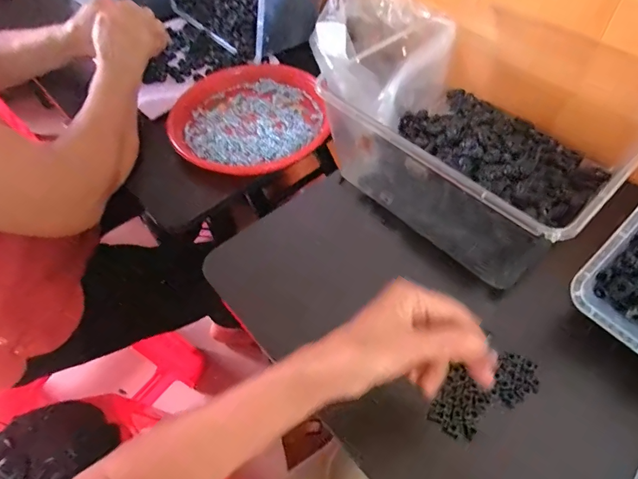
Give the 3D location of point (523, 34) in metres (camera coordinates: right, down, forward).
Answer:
(0.271, -0.270, 0.546)

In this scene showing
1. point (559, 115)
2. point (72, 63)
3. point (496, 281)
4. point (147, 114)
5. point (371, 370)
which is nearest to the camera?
point (371, 370)

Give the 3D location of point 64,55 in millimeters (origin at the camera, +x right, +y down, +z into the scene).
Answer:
(-448, -324, 753)

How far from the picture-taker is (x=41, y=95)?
32.35 inches

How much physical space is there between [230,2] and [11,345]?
2.166ft

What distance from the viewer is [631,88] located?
48.6 centimetres

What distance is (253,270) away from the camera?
1.815 feet

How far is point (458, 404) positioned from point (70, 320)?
0.578m

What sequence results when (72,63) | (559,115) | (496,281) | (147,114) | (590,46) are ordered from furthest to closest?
(72,63) → (147,114) → (559,115) → (590,46) → (496,281)

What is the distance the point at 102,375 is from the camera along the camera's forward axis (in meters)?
1.161

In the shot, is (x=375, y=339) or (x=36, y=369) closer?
(x=375, y=339)

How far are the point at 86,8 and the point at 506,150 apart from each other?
675mm

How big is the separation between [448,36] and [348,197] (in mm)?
275

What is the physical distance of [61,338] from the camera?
25.76 inches

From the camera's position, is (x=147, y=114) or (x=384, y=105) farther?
(x=147, y=114)

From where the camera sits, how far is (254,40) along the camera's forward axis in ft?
2.311

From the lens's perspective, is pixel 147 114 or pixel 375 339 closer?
pixel 375 339

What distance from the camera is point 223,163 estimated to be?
1.942 feet

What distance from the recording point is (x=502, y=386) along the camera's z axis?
1.287 ft

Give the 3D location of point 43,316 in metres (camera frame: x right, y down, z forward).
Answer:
(-0.402, 0.113, 0.625)

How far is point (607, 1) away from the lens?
466mm

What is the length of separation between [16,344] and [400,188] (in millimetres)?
586

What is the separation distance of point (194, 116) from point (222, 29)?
0.219 metres
